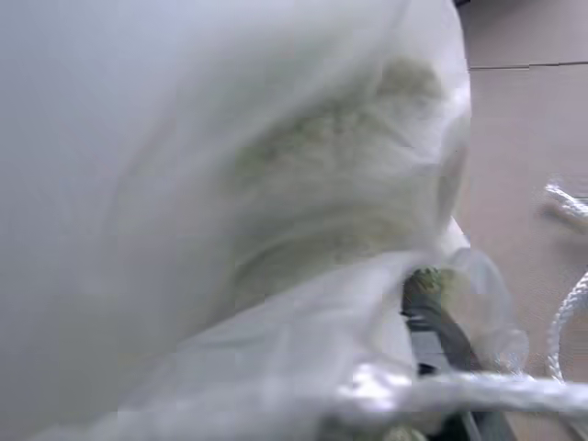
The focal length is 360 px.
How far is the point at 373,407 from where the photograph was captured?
108mm

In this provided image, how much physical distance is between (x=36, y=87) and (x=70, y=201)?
0.05 metres

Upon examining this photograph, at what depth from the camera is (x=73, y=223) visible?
13.6 cm

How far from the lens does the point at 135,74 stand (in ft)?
0.44

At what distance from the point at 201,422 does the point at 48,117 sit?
126 millimetres

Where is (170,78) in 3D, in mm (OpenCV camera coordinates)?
(-44, -52, 132)

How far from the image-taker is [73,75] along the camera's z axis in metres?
0.14

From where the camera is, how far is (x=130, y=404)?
0.294 ft

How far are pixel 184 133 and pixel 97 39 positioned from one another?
0.05 metres

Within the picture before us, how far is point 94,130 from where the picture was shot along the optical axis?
139 mm

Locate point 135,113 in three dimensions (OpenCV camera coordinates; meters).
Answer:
(-0.058, -0.041, 0.135)

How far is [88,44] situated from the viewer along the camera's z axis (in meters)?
0.14

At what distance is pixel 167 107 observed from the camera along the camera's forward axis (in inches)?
5.23
